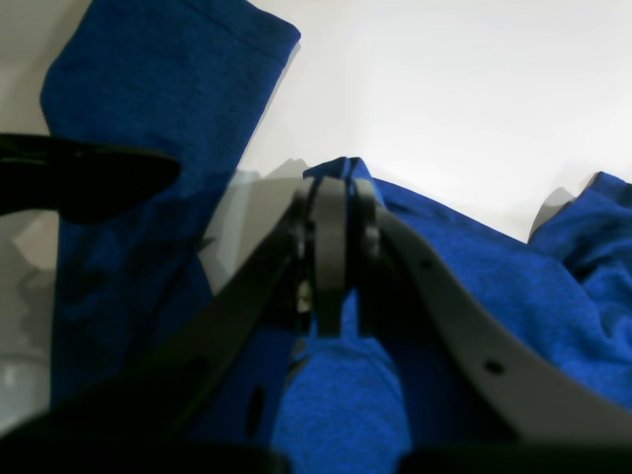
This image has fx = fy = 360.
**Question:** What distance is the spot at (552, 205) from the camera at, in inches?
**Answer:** 10.4

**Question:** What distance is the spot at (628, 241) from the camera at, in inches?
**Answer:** 9.7

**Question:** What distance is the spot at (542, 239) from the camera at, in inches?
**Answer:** 10.2

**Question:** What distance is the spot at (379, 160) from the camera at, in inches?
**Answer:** 10.0

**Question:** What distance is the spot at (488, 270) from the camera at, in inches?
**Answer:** 9.7

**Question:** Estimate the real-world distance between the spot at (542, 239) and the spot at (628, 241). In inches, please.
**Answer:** 2.4

